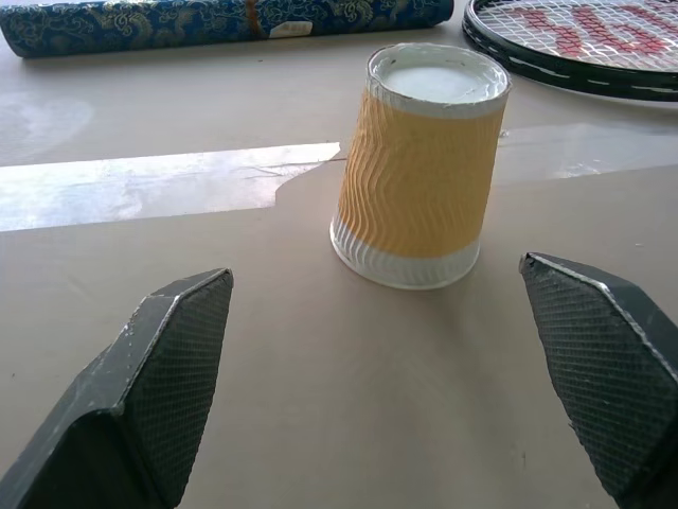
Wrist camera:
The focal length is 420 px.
Q1. depth of the spot at pixel (173, 171)
[centimetres] Round it.
A1. Roughly 24 cm.

Q2. Estimate the camera's range to the spot at pixel (296, 150). [centimetres] Round it.
A2. Roughly 26 cm.

Q3. How far does the camera sit from the spot at pixel (426, 71), in centimetres? Round it.
A3. Roughly 15 cm.

Q4. Would you say the spot at pixel (464, 150) is behind the spot at pixel (168, 491), depth-wise, from the camera's view? True or false?
A4. True.

Q5. If you measured from the camera, would the spot at pixel (444, 475) or the spot at pixel (34, 65) be closer?
A5. The spot at pixel (444, 475).

